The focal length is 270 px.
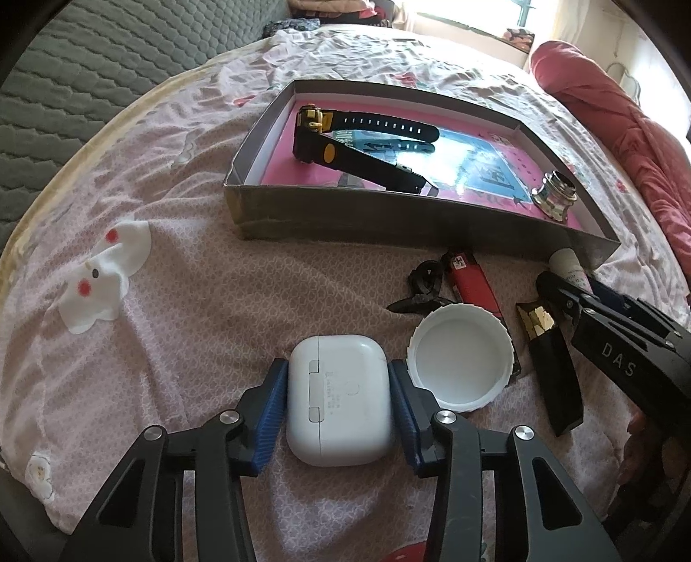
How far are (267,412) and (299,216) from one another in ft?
0.315

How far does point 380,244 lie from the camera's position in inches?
6.00

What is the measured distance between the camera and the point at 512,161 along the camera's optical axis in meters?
0.230

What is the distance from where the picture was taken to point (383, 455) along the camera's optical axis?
8.7 centimetres

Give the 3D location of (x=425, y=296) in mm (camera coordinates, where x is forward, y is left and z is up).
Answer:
(128, -39, -7)

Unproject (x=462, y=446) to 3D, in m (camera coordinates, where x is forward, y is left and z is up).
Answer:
(0.059, -0.033, -0.046)

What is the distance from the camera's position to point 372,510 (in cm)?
7.8

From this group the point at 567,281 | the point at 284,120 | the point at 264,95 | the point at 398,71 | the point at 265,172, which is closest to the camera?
the point at 567,281

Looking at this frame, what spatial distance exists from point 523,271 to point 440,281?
0.077 meters

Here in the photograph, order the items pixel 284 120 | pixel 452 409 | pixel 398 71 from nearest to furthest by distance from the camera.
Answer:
pixel 452 409 → pixel 284 120 → pixel 398 71

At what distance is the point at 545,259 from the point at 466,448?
166mm

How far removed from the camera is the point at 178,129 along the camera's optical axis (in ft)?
0.728

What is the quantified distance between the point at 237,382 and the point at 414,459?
83mm

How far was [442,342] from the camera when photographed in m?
0.108

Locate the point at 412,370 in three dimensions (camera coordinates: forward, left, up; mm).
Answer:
(104, -28, -37)

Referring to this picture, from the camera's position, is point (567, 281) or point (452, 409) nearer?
point (452, 409)

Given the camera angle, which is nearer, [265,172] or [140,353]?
[140,353]

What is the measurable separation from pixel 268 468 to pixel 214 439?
44 millimetres

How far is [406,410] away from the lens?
82 millimetres

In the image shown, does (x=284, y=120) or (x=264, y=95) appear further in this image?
(x=264, y=95)

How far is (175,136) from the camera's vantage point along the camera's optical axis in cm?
21.7

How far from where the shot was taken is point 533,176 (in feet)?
0.722

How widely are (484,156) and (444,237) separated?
0.154 m
